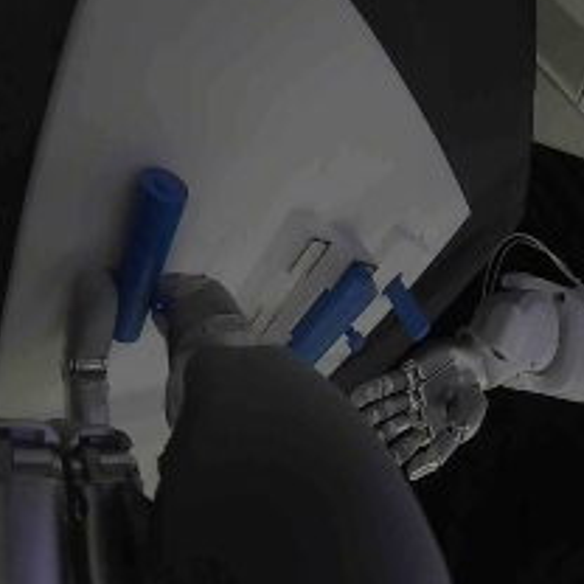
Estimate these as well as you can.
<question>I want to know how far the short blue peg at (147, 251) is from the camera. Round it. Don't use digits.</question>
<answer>eleven centimetres</answer>
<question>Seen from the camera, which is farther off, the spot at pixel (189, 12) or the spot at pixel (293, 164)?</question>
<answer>the spot at pixel (293, 164)</answer>
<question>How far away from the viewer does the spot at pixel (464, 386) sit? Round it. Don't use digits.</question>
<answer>forty-five centimetres</answer>
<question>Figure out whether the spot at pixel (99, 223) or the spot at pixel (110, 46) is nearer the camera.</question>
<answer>the spot at pixel (110, 46)</answer>
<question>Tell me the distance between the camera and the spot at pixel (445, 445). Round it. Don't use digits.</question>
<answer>forty-two centimetres</answer>
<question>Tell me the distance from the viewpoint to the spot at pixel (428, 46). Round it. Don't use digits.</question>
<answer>sixteen centimetres</answer>
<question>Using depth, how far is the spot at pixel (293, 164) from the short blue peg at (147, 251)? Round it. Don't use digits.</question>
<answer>seven centimetres</answer>
